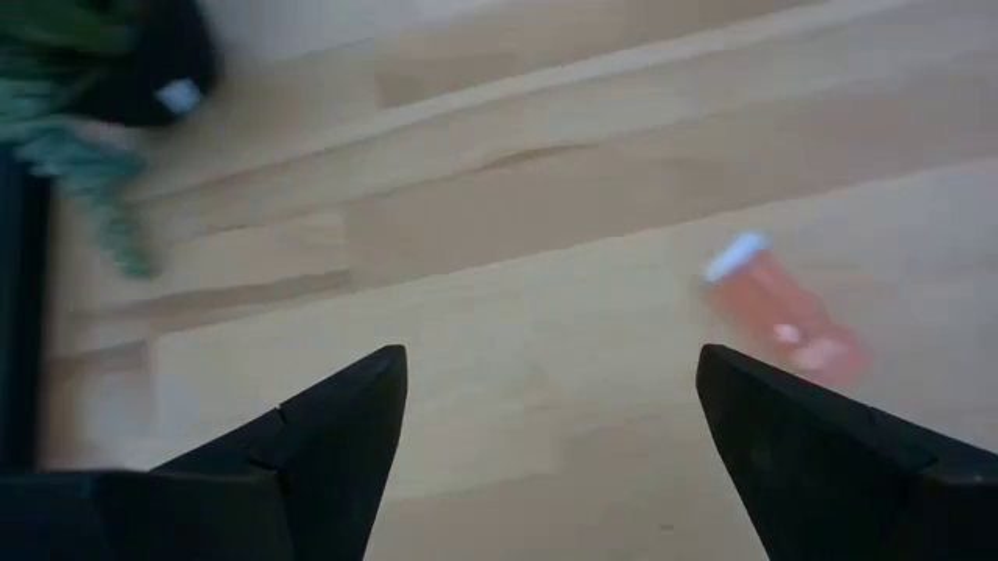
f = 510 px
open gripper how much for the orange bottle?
~3.1 cm.
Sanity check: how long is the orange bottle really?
~7.0 cm.
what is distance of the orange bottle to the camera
~21.0 cm.
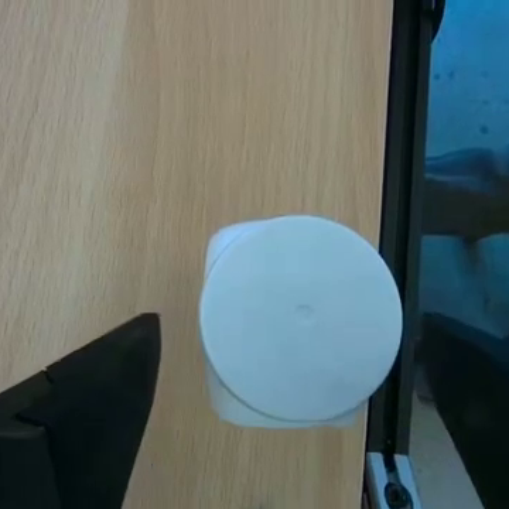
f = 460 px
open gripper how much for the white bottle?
~3.9 cm.
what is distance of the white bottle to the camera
~8.5 cm.
